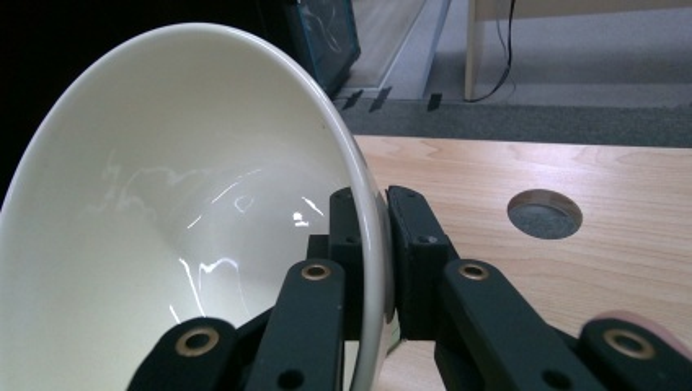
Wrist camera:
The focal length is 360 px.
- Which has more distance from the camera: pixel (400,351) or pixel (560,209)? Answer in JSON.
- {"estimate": "pixel (560,209)"}
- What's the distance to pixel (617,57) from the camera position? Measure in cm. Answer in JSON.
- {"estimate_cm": 149.1}
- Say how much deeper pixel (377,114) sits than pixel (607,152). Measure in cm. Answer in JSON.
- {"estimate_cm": 124.9}
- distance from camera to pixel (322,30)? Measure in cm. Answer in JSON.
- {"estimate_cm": 149.9}
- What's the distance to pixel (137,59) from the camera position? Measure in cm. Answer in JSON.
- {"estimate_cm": 12.7}
